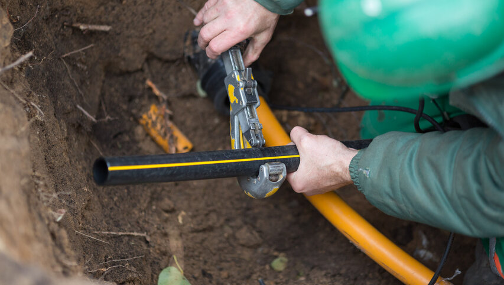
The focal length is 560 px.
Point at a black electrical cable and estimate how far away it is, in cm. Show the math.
Position in the image: (359, 110)
Endpoints: (269, 105), (438, 123)
Apparent size = √((438 - 269)² + (123 - 105)²) = 170 px
Physical size ≈ 29.9 cm
Depth = focal length · physical size / apparent size = 560 · 29.9 / 170 = 98.5 cm
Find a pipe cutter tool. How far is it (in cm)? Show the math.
Position in the image: (249, 125)
Endpoints: (230, 49), (265, 197)
Apparent size = √((265 - 230)² + (197 - 49)²) = 152 px
Physical size ≈ 22.8 cm
Depth = focal length · physical size / apparent size = 560 · 22.8 / 152 = 84.0 cm
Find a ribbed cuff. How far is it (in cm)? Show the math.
Position in the image: (355, 169)
Endpoints: (357, 188), (359, 150)
Apparent size = √((359 - 357)² + (188 - 150)²) = 38 px
Physical size ≈ 5.4 cm
Depth = focal length · physical size / apparent size = 560 · 5.4 / 38 = 79.6 cm
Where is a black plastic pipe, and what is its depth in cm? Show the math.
Position in the image: (197, 165)
Endpoints: (93, 172), (369, 142)
Apparent size = √((369 - 93)² + (172 - 142)²) = 278 px
Physical size ≈ 36.2 cm
Depth = focal length · physical size / apparent size = 560 · 36.2 / 278 = 72.9 cm
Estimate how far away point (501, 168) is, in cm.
65.0
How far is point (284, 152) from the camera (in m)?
0.822
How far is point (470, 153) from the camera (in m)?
0.688
